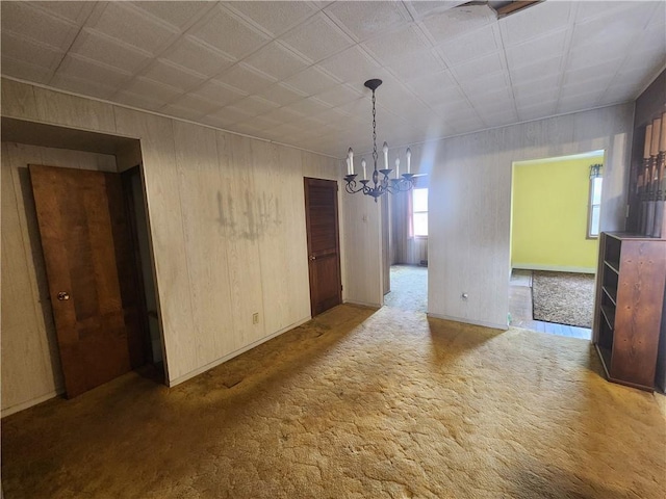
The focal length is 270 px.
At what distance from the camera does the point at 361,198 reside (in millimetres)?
4551

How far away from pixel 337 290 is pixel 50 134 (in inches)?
152

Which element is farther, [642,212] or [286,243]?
[286,243]

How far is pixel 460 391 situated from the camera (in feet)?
7.87

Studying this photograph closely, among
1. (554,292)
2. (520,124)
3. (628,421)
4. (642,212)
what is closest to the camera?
(628,421)

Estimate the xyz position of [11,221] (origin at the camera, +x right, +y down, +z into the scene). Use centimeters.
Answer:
(-272, -23, 231)

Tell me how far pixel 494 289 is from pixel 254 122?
11.6 ft

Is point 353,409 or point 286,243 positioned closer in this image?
point 353,409

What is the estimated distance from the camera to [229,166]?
3.06 meters

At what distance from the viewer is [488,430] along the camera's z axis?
1959mm

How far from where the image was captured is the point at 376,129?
320 centimetres

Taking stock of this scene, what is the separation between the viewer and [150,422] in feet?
7.16

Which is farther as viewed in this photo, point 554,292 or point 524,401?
point 554,292

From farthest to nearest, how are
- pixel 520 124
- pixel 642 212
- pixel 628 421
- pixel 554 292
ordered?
1. pixel 554 292
2. pixel 520 124
3. pixel 642 212
4. pixel 628 421

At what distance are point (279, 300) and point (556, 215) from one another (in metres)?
6.60

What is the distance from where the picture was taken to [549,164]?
6.21 m

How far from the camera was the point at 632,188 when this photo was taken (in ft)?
8.89

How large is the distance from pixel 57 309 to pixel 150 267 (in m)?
0.82

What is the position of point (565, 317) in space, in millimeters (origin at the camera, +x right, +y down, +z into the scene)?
(3251, 953, 3812)

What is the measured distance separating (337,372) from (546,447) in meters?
1.68

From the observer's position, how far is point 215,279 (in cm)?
297

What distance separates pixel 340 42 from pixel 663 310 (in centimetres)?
322

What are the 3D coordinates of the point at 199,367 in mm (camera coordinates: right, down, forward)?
(-1400, 1237, 2855)
